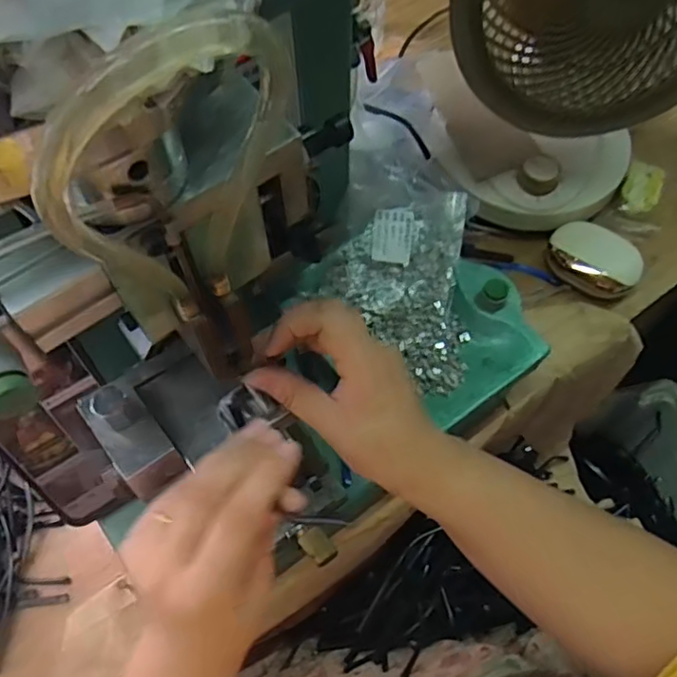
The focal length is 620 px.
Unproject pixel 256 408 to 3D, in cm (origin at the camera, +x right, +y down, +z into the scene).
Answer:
(-4.5, 4.0, 33.8)

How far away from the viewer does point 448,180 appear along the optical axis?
602 millimetres

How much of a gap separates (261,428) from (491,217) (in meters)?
0.419

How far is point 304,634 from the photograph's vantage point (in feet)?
1.937

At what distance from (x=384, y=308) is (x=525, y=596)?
24.3cm

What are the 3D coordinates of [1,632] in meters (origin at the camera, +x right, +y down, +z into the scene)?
(-0.257, 0.225, 0.446)

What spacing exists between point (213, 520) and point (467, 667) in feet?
1.069

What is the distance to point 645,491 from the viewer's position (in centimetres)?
112.8

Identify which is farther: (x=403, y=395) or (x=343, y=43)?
(x=343, y=43)

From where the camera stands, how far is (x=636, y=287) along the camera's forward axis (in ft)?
1.992

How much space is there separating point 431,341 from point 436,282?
0.165 feet

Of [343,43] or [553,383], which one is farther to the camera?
[553,383]

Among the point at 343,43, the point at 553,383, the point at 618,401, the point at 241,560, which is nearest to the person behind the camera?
the point at 241,560

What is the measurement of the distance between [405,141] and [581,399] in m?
0.326

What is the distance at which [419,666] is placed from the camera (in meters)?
0.506

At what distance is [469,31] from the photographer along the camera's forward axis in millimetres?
483

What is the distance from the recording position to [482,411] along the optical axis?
53.6 centimetres

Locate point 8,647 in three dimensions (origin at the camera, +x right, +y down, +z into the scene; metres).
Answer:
(-0.251, 0.235, 0.442)

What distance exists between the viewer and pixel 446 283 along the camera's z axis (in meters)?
0.518

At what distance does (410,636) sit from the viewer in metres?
0.531

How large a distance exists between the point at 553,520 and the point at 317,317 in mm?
180

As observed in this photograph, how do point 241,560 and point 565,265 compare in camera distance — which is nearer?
point 241,560

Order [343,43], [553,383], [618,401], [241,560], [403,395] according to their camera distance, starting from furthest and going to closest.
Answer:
[618,401] → [553,383] → [343,43] → [403,395] → [241,560]
